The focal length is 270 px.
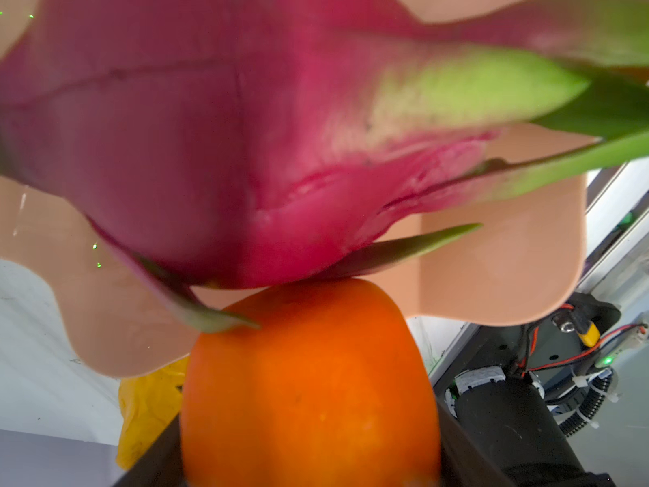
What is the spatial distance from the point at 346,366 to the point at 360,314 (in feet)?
0.041

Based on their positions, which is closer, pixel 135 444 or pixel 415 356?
pixel 415 356

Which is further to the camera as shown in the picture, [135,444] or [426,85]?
[135,444]

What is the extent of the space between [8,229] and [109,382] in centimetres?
22.0

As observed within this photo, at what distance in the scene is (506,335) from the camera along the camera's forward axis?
198 mm

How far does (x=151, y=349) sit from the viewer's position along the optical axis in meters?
0.128

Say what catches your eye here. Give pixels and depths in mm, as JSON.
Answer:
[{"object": "dragon fruit", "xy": [206, 147], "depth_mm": 47}, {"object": "yellow pear", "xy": [147, 405], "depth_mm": 166}]

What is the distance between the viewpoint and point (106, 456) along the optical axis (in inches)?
14.86

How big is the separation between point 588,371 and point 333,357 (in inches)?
10.21

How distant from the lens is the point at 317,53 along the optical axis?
0.142 ft

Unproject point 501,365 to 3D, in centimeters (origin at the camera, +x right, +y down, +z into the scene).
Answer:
(13.0, 8.4, 20.8)

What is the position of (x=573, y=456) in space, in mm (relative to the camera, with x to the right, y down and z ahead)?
(137, 109, 156)

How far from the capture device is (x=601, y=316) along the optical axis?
18.1cm

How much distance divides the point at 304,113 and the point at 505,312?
0.095 meters

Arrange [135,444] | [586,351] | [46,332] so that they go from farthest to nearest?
[46,332] > [586,351] > [135,444]

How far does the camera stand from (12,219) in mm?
109

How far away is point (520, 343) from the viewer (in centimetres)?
20.6

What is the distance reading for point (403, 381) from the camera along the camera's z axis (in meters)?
0.064
